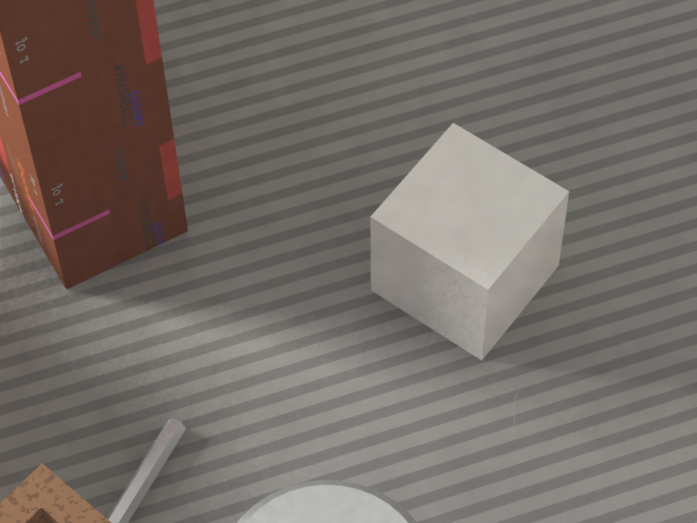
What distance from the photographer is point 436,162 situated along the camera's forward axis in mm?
834

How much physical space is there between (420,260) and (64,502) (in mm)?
234

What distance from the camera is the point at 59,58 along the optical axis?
0.748 metres

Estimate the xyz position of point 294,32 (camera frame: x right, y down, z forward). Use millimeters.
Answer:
(-25, -107, 944)

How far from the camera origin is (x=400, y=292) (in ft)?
2.799

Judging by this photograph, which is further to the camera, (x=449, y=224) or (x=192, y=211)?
(x=192, y=211)

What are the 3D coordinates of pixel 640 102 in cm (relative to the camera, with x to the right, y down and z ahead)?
(13.3, -7.2, 92.0)

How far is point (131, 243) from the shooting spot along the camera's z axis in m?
0.870

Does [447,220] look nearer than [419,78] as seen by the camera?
Yes

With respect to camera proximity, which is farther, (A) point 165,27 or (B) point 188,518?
(A) point 165,27

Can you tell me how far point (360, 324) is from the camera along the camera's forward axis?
2.825 ft

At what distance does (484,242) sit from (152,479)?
6.48 inches

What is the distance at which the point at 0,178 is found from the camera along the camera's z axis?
2.962 feet

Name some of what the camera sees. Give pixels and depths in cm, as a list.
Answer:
- block [467, 240]: 81.4 cm

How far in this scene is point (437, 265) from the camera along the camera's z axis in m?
0.814

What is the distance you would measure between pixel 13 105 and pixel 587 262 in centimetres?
26.1

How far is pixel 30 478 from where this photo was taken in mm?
637

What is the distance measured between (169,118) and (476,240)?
133 millimetres
